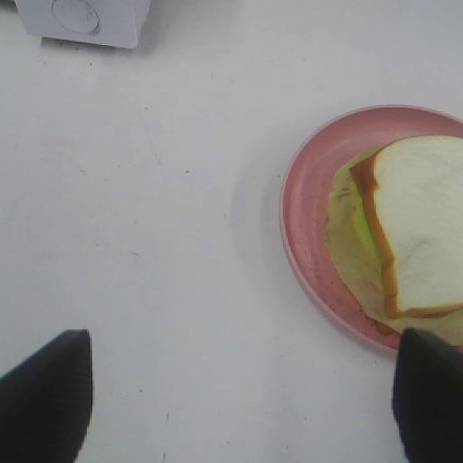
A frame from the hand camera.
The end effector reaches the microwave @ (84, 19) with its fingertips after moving 4.8 inches left, 3.1 inches up and 13.9 inches forward.
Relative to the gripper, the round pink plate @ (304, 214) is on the right.
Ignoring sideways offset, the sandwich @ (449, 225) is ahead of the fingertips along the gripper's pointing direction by 9.4 inches.
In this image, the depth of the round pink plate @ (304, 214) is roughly 15.9 inches.
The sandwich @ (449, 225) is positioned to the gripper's right.
